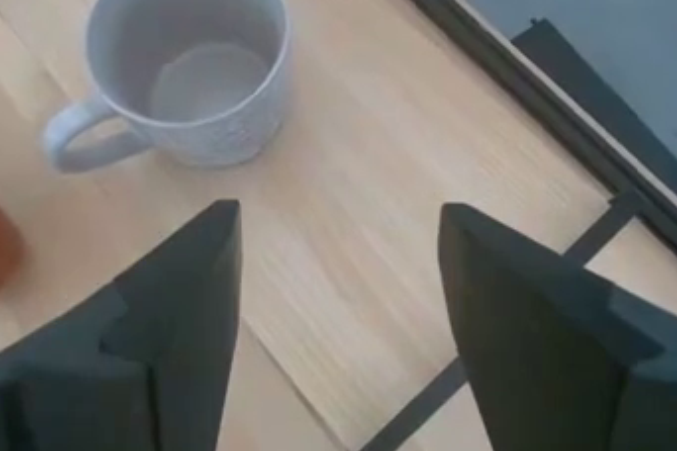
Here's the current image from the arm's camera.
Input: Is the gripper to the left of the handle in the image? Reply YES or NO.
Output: NO
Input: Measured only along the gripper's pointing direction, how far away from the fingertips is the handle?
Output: 19.7 centimeters
